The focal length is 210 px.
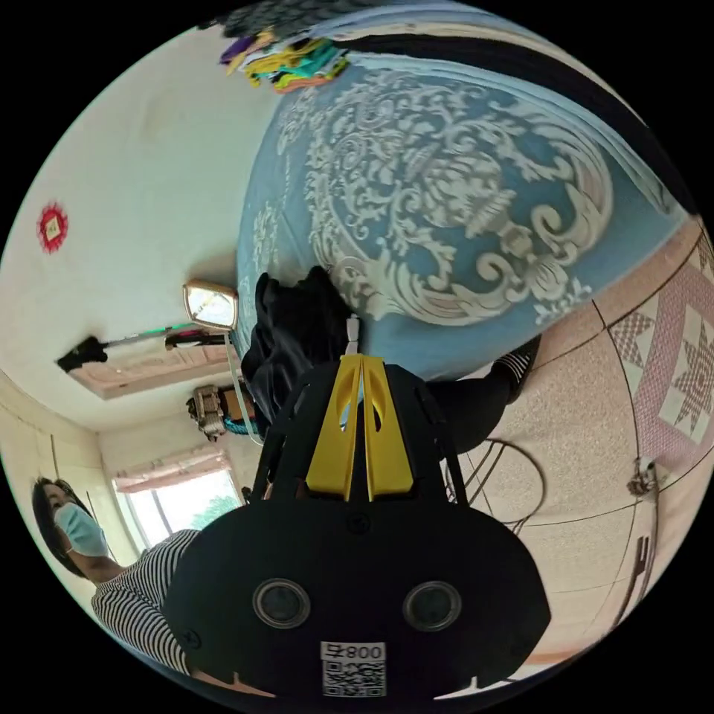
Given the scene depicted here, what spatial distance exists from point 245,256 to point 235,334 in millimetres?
674

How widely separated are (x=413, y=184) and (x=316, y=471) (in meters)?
0.20

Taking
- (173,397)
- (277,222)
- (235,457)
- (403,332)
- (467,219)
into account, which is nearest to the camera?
(467,219)

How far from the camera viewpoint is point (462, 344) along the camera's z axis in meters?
0.14

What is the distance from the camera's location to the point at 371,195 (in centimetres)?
16.3

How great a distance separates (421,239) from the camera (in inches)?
5.29

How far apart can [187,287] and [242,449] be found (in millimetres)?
2422

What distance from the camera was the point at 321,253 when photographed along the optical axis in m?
0.25

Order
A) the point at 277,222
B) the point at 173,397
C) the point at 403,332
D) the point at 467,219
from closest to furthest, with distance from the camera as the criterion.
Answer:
the point at 467,219 → the point at 403,332 → the point at 277,222 → the point at 173,397

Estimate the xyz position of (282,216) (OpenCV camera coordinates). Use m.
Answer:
(-0.160, -0.304, 0.350)

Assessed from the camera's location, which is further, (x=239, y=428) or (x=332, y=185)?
(x=239, y=428)

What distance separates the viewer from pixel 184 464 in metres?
2.10

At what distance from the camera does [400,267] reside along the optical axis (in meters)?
0.15

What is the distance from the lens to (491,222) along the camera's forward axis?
3.64 inches

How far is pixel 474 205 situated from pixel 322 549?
17.6 centimetres

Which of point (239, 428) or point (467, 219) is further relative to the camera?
point (239, 428)

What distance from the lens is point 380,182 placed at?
151 mm

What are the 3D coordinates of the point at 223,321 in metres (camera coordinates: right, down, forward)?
(-0.856, -0.263, 1.131)

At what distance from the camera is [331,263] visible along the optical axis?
23.9cm

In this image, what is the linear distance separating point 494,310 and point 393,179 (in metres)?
0.14

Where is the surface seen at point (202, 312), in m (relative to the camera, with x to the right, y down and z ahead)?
(-0.950, -0.311, 1.027)

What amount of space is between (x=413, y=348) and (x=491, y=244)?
0.10m

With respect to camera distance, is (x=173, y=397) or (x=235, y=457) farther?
(x=235, y=457)
